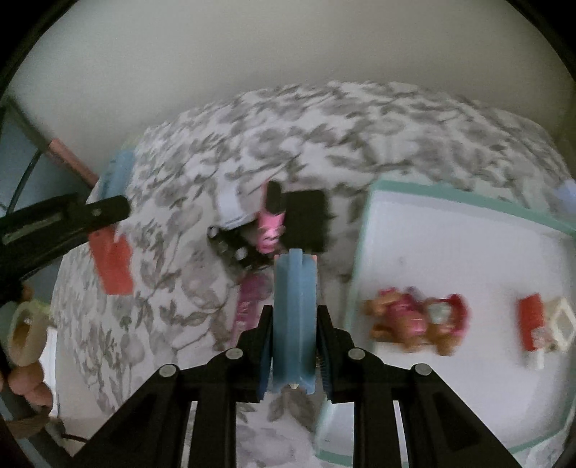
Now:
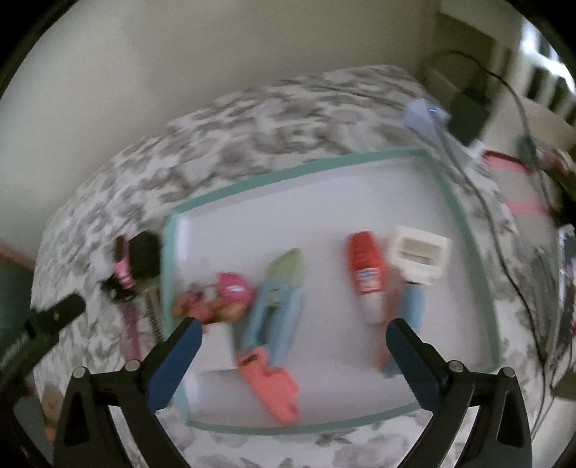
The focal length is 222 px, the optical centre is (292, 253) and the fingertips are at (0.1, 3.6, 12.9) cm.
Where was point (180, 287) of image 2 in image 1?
[367, 280]
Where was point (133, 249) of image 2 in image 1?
[296, 206]
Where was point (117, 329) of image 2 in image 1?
[215, 297]
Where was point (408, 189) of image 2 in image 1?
[563, 264]
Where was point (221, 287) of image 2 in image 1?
[453, 312]
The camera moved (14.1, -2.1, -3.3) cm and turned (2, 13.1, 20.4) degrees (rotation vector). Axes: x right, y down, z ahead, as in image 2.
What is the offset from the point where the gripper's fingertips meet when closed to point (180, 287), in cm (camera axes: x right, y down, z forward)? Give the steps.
Same point in image 1: (367, 280)
Lens distortion: too large to triangulate
Depth ≈ 21.1 cm
Right of the camera ≈ -11.8 cm
Down from the camera ≈ 3.6 cm
Offset = (right, down, depth) − fingertips = (-11.8, 3.6, 21.1) − (0.1, 3.6, 12.9) = (-11.9, 0.0, 8.2) cm
If I closed now, would that point be between the fingertips? no
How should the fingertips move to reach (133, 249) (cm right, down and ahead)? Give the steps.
Same point in image 1: (296, 206)
Lens distortion: too large to triangulate
Depth ≈ 22.1 cm
Right of the camera ≈ -19.5 cm
Down from the camera ≈ -0.5 cm
Offset = (right, down, depth) − fingertips = (-19.5, -0.5, 22.1) − (0.1, 3.6, 12.9) = (-19.6, -4.1, 9.2) cm
If I closed now, would that point be between the fingertips? no
